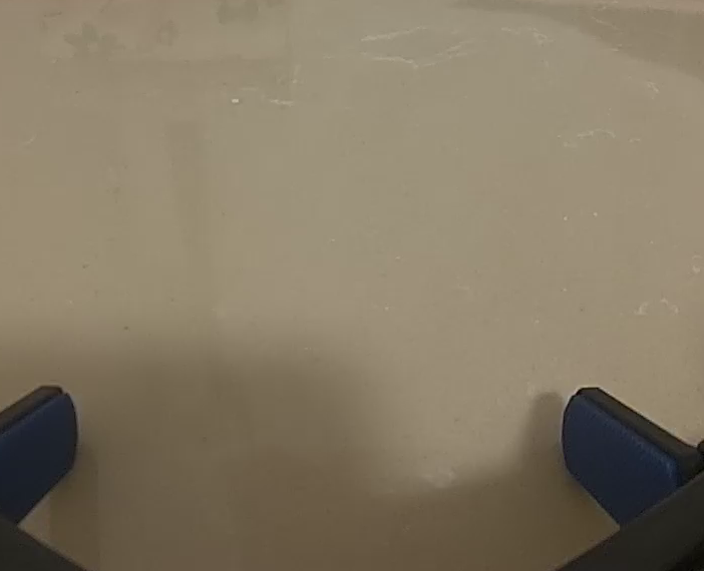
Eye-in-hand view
Point (119, 66) has a depth from the camera of 0.28 meters.
The image puts point (634, 291) at a depth of 0.20 meters.
Compared with point (273, 268), point (197, 35) is farther from the lens by 0.10 meters.
A straight line from point (197, 35) to point (37, 466) would be 0.22 meters long.
From where the picture was taken, point (298, 298) is about 0.19 meters away.
Measured from the camera, the farther of point (610, 233) and point (37, 466) is point (610, 233).
